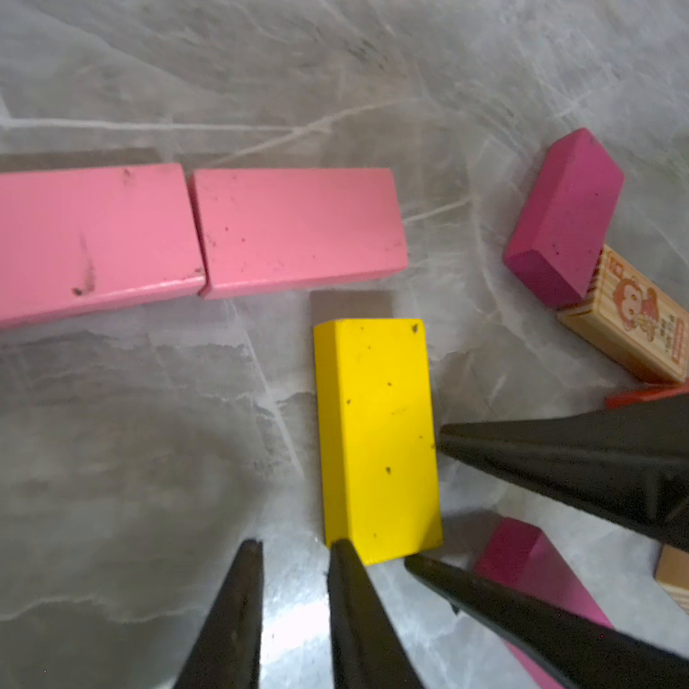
Guess how far the yellow block at column 371, row 358 is from the lens.

11.9cm

What's the minimum gripper opening that fits around the magenta block at column 550, row 257?

3.2cm

Measure the width of the yellow block at column 371, row 358 from the image.

3.3cm

The magenta block at column 550, row 257: how long?

6.3cm

Give me the range from the camera to the pink block at column 4, row 249.

8.8cm

I'd like to know the distance between the magenta block at column 550, row 257 and the pink block at column 4, row 249.

16.4cm

